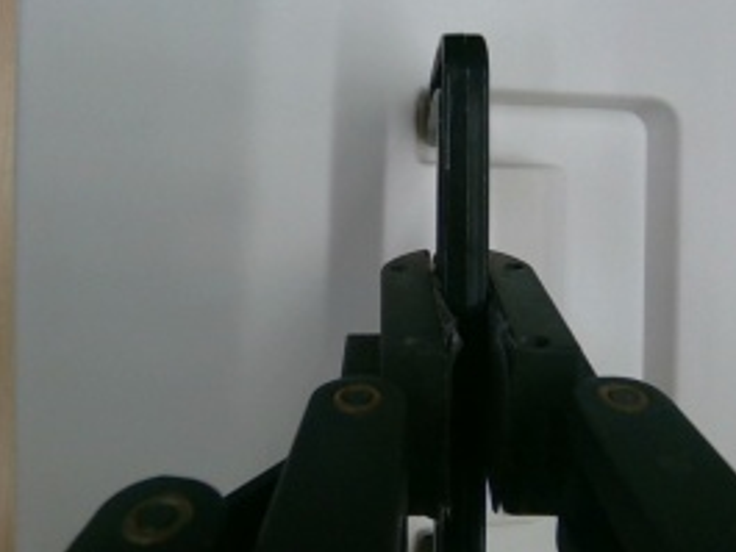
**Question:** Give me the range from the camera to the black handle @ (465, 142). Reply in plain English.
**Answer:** From the lens, the black handle @ (465, 142) is about 8.8 cm away.

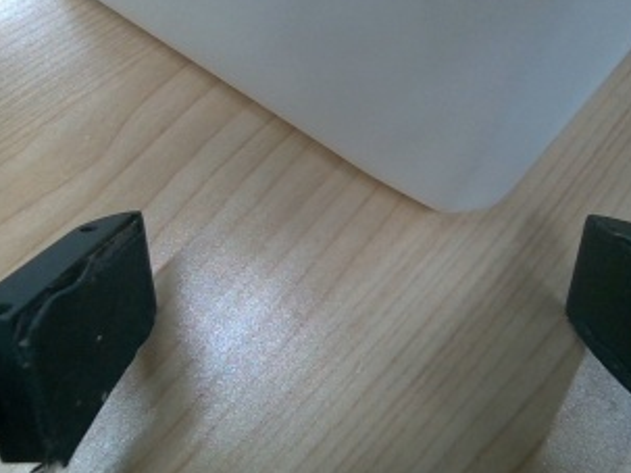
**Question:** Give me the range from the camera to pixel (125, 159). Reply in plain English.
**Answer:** From the lens, pixel (125, 159) is about 12.0 cm away.

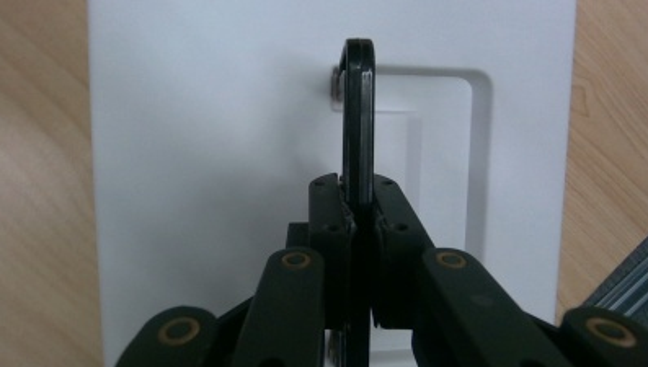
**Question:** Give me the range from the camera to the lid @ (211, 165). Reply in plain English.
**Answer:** From the lens, the lid @ (211, 165) is about 15.2 cm away.

